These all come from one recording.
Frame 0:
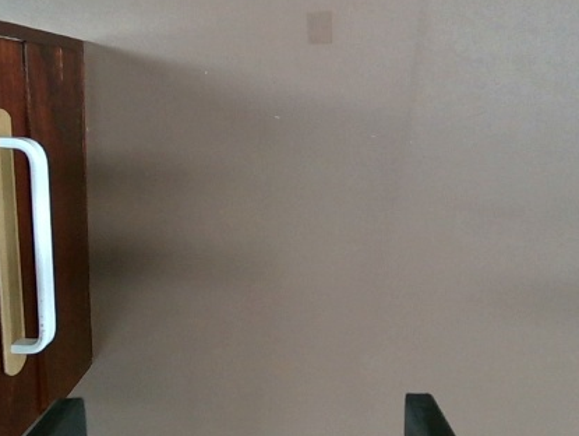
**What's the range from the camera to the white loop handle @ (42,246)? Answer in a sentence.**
Relative to the camera, the white loop handle @ (42,246) sits at a depth of 412 millimetres.

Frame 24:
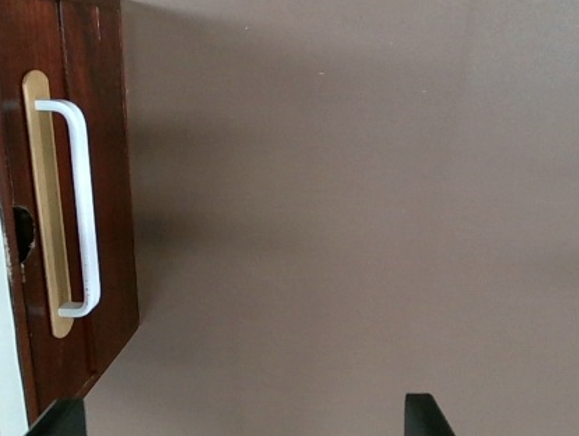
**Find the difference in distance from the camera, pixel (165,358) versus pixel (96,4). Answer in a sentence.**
The depth gap between pixel (96,4) and the farther pixel (165,358) is 162 millimetres.

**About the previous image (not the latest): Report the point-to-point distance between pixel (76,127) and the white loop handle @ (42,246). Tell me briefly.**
Straight-line distance, pixel (76,127) to the white loop handle @ (42,246): 152 millimetres.

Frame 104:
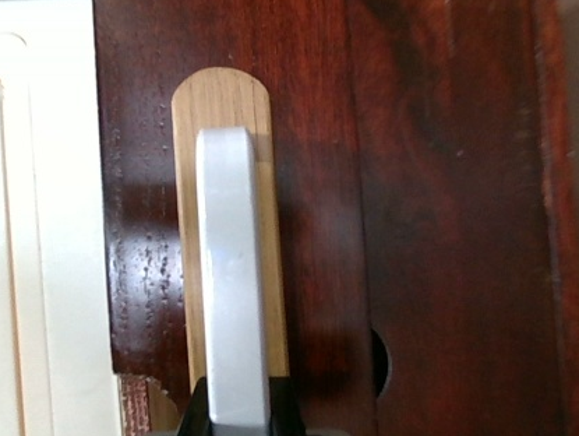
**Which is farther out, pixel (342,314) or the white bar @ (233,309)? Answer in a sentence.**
Checking pixel (342,314) against the white bar @ (233,309), the farther from the camera turns out to be pixel (342,314).

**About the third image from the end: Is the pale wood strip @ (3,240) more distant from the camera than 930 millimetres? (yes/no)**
No.

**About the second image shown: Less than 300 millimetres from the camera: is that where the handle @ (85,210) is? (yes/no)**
No.

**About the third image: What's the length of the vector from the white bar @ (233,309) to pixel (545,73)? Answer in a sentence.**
The distance from the white bar @ (233,309) to pixel (545,73) is 175 millimetres.

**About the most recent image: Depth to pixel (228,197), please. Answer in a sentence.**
In camera coordinates, pixel (228,197) has a depth of 154 millimetres.

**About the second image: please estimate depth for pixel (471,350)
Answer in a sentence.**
Along the camera's viewing axis, pixel (471,350) is 571 millimetres out.

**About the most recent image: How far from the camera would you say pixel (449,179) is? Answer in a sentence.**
Along the camera's viewing axis, pixel (449,179) is 233 millimetres out.

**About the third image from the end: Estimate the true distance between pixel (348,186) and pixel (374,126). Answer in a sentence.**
The straight-line distance between pixel (348,186) and pixel (374,126) is 65 millimetres.

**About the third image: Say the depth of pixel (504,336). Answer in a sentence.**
Relative to the camera, pixel (504,336) sits at a depth of 239 millimetres.

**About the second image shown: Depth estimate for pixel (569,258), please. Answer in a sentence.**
From where the picture was taken, pixel (569,258) is about 528 millimetres away.

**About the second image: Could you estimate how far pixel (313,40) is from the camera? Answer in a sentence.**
The distance from the camera to pixel (313,40) is 494 millimetres.

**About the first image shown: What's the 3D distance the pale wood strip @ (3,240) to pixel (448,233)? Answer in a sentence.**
The segment joining the pale wood strip @ (3,240) and pixel (448,233) has a length of 405 millimetres.

